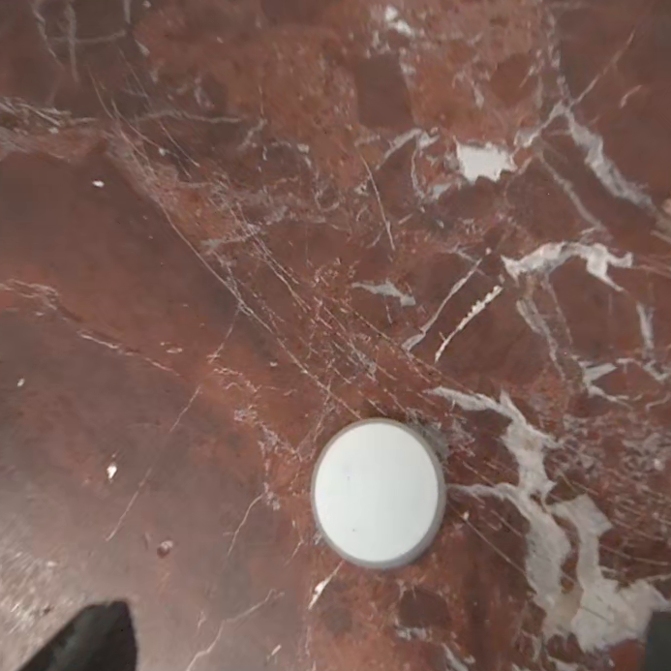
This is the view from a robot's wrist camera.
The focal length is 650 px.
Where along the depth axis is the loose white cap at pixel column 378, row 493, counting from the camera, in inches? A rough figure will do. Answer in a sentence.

Relative to the camera, the loose white cap at pixel column 378, row 493 sits at a depth of 8 inches.

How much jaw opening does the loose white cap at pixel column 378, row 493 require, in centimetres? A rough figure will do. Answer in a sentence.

To grasp the loose white cap at pixel column 378, row 493, the gripper must open about 4 centimetres.

